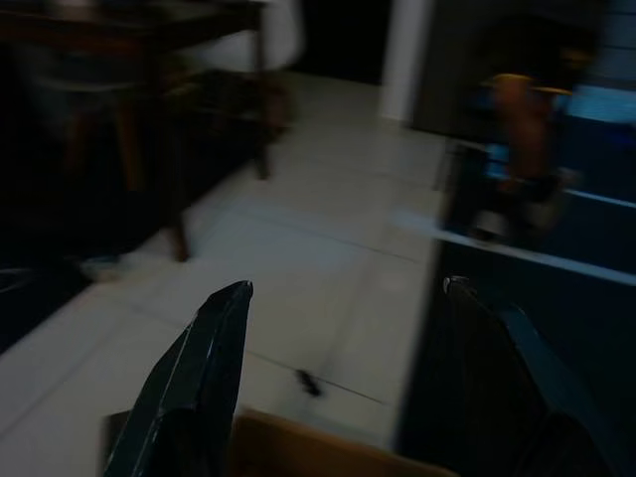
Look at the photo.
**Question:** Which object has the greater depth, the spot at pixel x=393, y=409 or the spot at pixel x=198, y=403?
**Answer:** The spot at pixel x=393, y=409.

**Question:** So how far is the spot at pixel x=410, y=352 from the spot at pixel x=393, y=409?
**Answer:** Around 0.161 meters.

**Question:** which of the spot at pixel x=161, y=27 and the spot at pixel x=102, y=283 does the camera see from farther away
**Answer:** The spot at pixel x=102, y=283.

